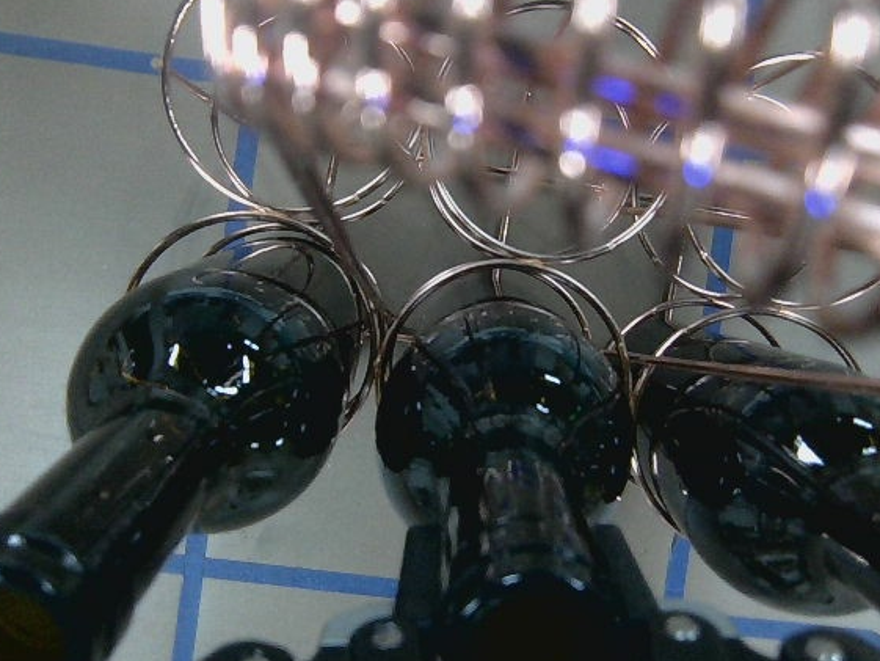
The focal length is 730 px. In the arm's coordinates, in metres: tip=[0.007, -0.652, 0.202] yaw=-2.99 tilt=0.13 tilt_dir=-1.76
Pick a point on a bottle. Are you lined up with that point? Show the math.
Bottle: pixel (504, 419)
Where the gripper would land: (511, 569)
Error right in the image: about 0.001 m
Error up in the image: about 0.031 m
Image right, in the arm's axes = (cos(yaw), sin(yaw)) = (cos(-2.99), sin(-2.99)) = (-0.989, -0.151)
Image up, in the arm's axes = (-sin(yaw), cos(yaw)) = (0.151, -0.989)
Move = error right * image right + error up * image up = 0.001 * (-0.989, -0.151) + 0.031 * (0.151, -0.989) = (0.004, -0.031) m
Target = tip + move = (0.007, -0.652) + (0.004, -0.031) = (0.011, -0.683) m
Distance to move = sqrt(0.004^2 + (-0.031)^2) = 0.031 m
Lined up (within 0.02 m)? 0.031 >= 0.02, so no
